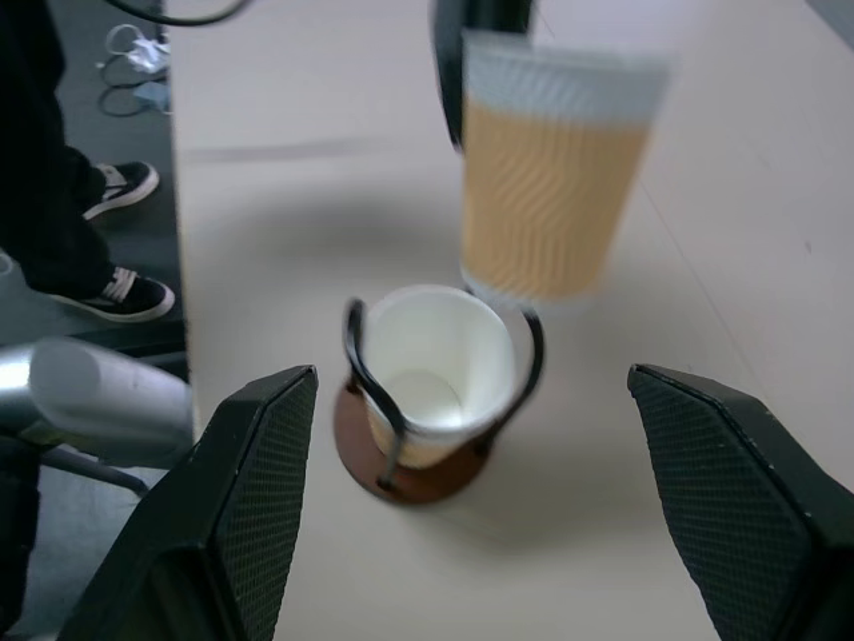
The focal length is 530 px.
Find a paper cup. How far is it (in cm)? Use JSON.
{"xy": [558, 120], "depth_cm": 15.7}
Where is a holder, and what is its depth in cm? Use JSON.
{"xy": [398, 484], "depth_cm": 31.5}
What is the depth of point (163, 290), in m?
1.15
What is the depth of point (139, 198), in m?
1.26
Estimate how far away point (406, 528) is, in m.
0.31
